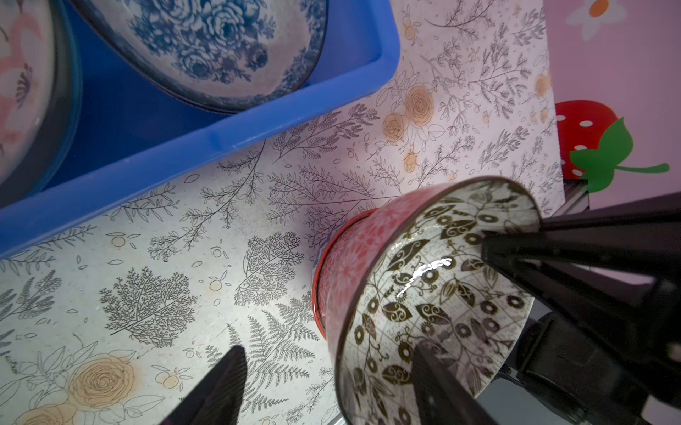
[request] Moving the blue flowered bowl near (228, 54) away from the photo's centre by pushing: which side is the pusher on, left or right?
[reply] right
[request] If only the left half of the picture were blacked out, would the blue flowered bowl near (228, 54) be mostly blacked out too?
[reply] yes
